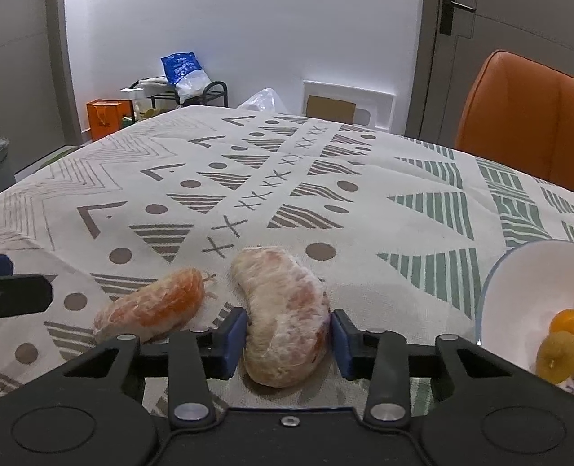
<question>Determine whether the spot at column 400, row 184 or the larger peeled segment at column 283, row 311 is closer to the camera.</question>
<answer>larger peeled segment at column 283, row 311</answer>
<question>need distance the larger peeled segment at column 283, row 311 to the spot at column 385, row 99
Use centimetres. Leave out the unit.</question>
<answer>154.0</answer>
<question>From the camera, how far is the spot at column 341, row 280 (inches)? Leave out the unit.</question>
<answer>7.6</answer>
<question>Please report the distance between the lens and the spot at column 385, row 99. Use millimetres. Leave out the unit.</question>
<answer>1448</answer>
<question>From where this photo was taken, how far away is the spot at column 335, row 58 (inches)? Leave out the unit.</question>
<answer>57.4</answer>
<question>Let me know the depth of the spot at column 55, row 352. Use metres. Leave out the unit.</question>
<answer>0.144</answer>
